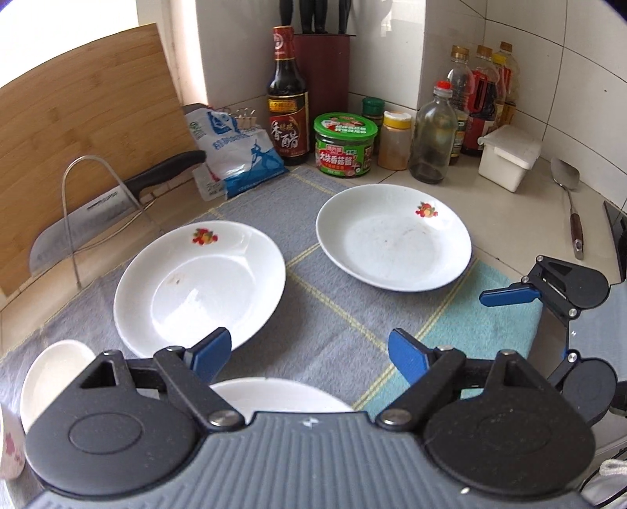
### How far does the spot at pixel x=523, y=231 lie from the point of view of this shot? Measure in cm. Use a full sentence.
The spot at pixel x=523, y=231 is at a depth of 36.8 cm.

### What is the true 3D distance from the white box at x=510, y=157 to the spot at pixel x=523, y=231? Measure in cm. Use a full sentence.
The spot at pixel x=523, y=231 lies at a distance from the white box at x=510, y=157 of about 14.2 cm.

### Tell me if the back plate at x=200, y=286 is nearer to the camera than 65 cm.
Yes.

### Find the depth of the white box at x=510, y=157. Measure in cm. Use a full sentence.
Seen from the camera, the white box at x=510, y=157 lies at a depth of 40.1 cm.

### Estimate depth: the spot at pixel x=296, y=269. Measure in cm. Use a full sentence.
The estimated depth of the spot at pixel x=296, y=269 from the camera is 32.1 cm.

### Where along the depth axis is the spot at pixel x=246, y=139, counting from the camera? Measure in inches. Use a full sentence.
The range from the camera to the spot at pixel x=246, y=139 is 16.5 in.

